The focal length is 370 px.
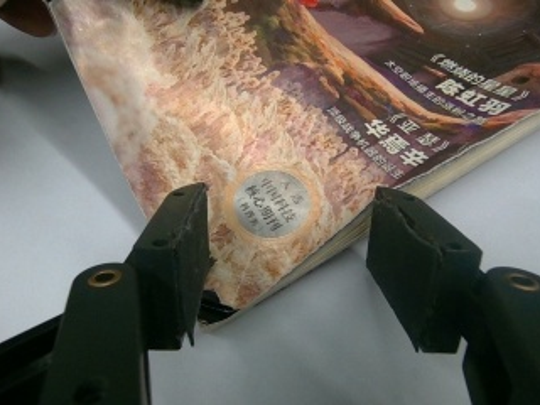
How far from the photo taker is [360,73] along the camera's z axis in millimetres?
146

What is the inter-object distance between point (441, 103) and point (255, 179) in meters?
0.074

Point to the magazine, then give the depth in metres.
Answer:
[282, 108], 0.140 metres

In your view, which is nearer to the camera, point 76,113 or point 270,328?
point 270,328

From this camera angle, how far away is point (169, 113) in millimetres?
140

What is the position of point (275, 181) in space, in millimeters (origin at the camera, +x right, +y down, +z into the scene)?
(2, -7, 128)

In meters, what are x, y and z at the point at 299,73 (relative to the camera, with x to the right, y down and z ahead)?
(0.012, -0.051, 0.146)

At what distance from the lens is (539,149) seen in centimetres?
13.0

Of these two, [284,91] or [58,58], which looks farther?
[58,58]

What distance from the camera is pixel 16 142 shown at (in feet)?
0.463

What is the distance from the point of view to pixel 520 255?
0.364 ft

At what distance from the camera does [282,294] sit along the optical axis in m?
0.107

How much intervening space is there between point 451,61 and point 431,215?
0.097 m

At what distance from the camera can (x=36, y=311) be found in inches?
4.21

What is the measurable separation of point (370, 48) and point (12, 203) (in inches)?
5.89

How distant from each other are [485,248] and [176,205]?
0.092m

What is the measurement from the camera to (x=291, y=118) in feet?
0.454
